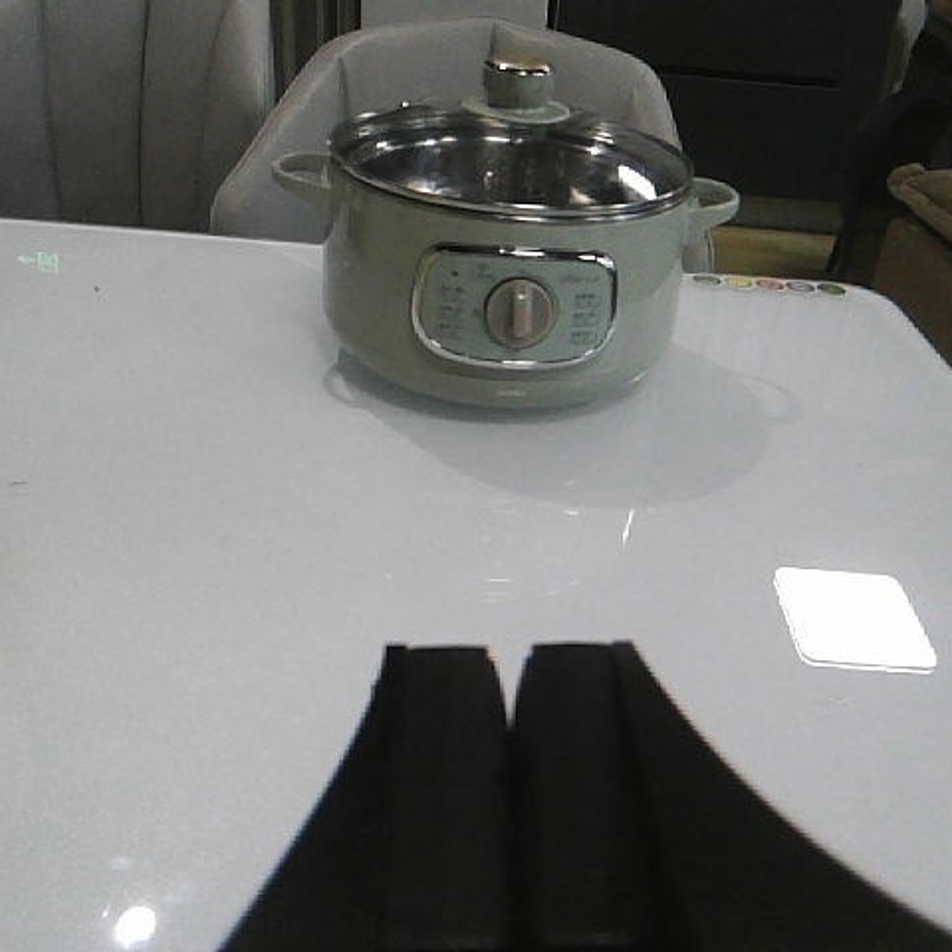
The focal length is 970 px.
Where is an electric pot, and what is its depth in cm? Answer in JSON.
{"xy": [512, 229], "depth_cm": 55.1}
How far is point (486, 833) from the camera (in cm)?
8.6
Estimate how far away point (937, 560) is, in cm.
54.1
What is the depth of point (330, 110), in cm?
94.5
